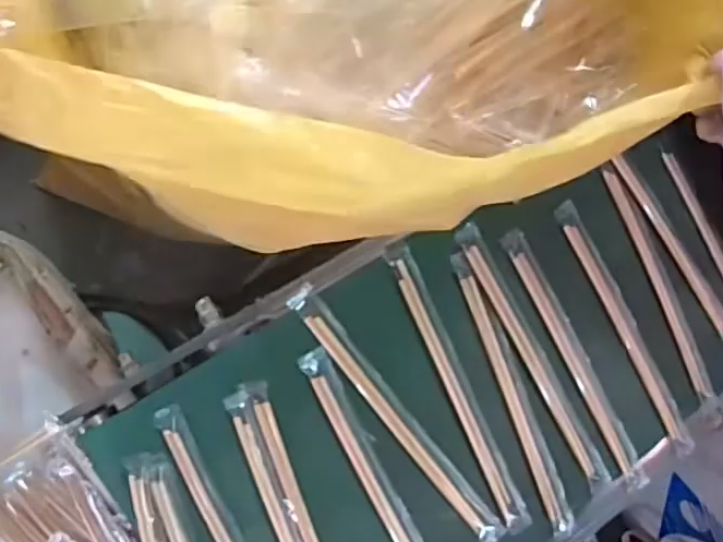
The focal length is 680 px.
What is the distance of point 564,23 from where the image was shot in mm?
459

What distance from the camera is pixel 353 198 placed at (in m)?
0.31

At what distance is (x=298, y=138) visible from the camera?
28.4 centimetres

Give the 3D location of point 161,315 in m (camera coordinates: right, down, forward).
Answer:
(-0.318, 0.073, 1.037)

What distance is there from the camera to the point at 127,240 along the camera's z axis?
1.18 metres

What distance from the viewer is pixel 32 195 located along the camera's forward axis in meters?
1.10

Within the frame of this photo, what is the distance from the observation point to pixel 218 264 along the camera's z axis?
1.23 m

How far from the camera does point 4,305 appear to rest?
25.16 inches

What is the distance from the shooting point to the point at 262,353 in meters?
0.54

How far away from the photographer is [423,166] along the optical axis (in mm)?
325

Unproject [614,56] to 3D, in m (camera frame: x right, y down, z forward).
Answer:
(0.205, -0.172, 0.499)
